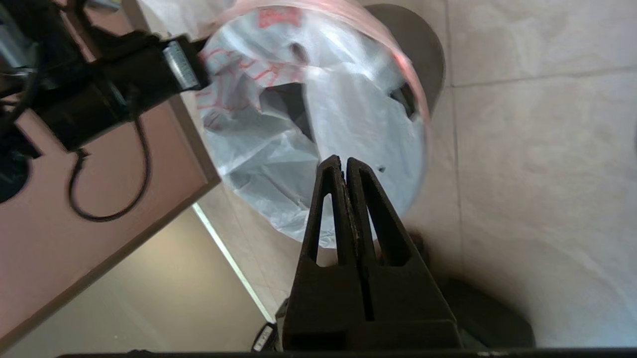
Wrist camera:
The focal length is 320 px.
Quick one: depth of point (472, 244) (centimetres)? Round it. It's 62cm away.
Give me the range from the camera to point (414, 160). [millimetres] Around 254mm.
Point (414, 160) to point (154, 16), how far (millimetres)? Roughly 683mm.
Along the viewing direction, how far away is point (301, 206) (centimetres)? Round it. Somewhere near 40cm.
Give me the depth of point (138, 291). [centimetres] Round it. Looks like 108cm.
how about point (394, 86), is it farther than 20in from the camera no
